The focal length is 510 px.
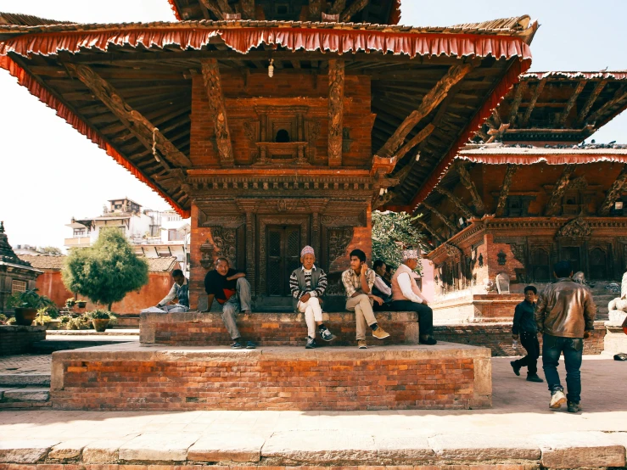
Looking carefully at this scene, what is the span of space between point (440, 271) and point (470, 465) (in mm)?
22257

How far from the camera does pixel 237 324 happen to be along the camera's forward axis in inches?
309

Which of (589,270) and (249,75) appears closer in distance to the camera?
(249,75)

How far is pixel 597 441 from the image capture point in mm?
5305

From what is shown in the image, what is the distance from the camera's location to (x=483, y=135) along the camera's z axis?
883 inches

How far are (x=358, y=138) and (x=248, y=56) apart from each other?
8.97ft

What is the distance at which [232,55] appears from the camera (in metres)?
8.03

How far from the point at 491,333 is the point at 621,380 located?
16.8 feet

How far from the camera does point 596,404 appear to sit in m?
7.20

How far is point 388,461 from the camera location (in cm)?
509

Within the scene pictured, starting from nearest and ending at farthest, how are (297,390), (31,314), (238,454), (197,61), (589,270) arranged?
(238,454) < (297,390) < (197,61) < (31,314) < (589,270)

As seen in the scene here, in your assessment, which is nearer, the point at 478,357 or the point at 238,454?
the point at 238,454

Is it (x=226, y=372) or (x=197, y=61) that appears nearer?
(x=226, y=372)

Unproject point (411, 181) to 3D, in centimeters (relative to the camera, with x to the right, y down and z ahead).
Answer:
(277, -153, 1462)

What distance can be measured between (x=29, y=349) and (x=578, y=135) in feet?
70.7

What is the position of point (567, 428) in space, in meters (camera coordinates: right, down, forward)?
(2.85, 2.18, 5.79)

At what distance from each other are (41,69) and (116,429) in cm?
608

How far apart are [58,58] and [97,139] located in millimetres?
3130

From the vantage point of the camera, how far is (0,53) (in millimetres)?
7734

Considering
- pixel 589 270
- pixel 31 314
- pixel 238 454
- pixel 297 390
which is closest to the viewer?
pixel 238 454

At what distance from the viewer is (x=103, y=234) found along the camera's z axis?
134 feet

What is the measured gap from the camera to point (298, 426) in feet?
19.7

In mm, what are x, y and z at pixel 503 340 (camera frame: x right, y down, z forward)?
(5402, 3002, 14617)
